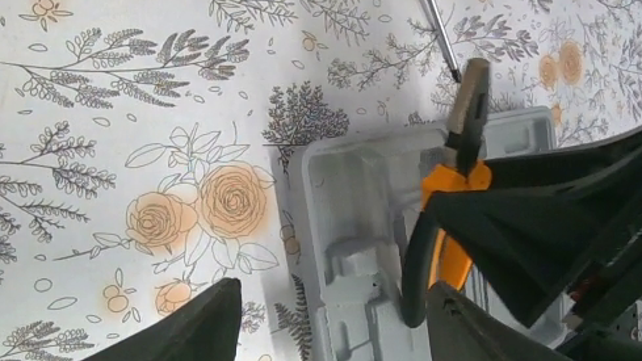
In the camera image, which side of the hand is the pliers at (x=433, y=259) on: right or left? Format: JSON
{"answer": "right"}

Is 20cm of forward travel too little to carry the fingertips to the point where they line up with the pliers at (x=433, y=259)? Format: JSON
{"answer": false}

